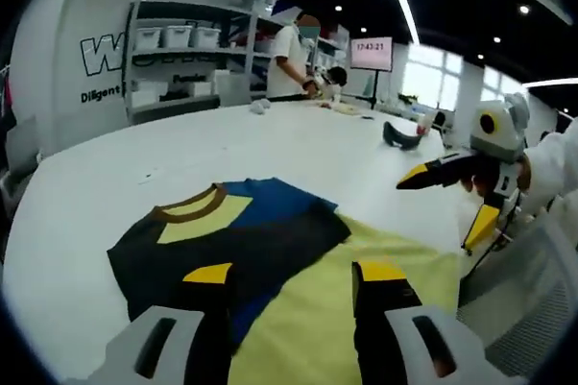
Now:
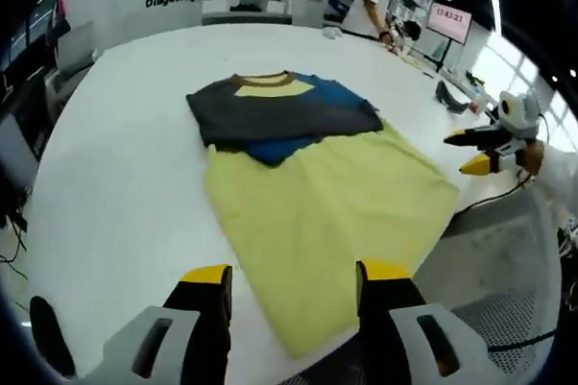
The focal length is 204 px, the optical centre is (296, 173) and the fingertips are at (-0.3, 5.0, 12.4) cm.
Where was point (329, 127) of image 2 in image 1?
[284, 264]
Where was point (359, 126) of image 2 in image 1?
[320, 244]
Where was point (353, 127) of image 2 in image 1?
[314, 249]
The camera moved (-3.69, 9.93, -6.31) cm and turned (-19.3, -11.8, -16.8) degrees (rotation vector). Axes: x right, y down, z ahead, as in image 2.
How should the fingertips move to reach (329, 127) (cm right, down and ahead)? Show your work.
Same point in image 1: (284, 264)
Lens distortion: too large to triangulate
Depth ≈ 30.7 cm
Right of the camera ≈ 5.2 cm
Down from the camera ≈ -7.2 cm
From the fingertips = (right, down, depth) − fingertips = (5.2, -7.2, 30.7) − (-0.3, 5.0, 12.4) = (5.5, -12.2, 18.3) cm
Would the fingertips close on that exact spot? no
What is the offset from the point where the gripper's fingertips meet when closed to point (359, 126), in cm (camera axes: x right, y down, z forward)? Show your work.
Same point in image 1: (320, 244)
Lens distortion: too large to triangulate
Depth ≈ 32.9 cm
Right of the camera ≈ 10.8 cm
Down from the camera ≈ -8.1 cm
From the fingertips = (right, down, depth) − fingertips = (10.8, -8.1, 32.9) − (-0.3, 5.0, 12.4) = (11.1, -13.1, 20.5) cm
Would the fingertips close on that exact spot? no
